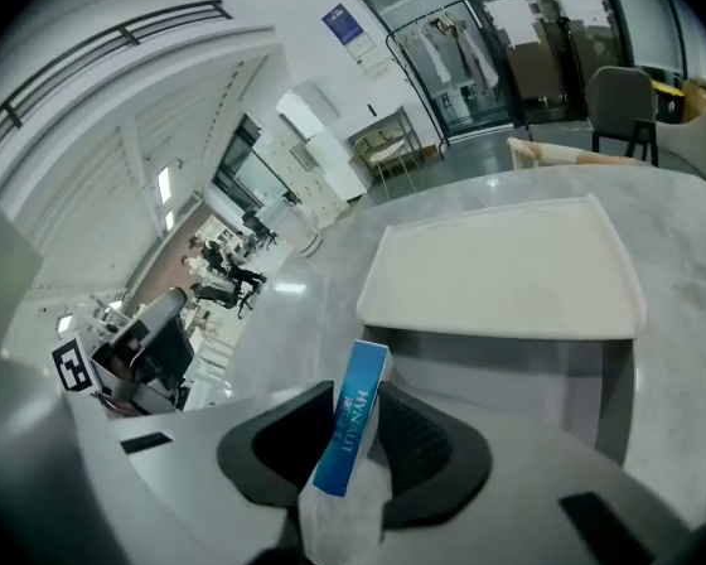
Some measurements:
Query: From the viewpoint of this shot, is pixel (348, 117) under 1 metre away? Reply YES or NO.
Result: NO
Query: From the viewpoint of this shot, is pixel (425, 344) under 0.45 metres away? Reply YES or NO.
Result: YES
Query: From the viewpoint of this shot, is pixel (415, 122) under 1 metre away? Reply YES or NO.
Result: NO
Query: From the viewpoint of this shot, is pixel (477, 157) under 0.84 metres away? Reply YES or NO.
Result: NO
